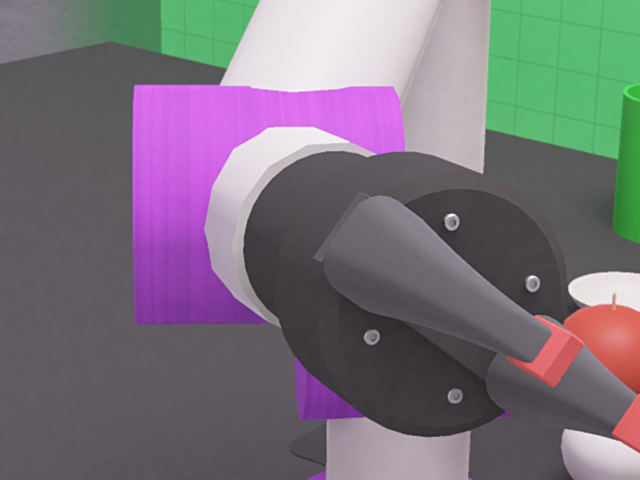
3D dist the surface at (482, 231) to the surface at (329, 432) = 0.369 meters
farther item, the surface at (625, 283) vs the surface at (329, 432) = the surface at (625, 283)
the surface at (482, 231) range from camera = 0.547 meters
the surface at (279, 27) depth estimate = 0.720 meters
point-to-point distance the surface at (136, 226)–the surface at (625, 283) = 0.708 meters
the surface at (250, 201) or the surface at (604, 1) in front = the surface at (250, 201)
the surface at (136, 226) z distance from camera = 0.661 meters
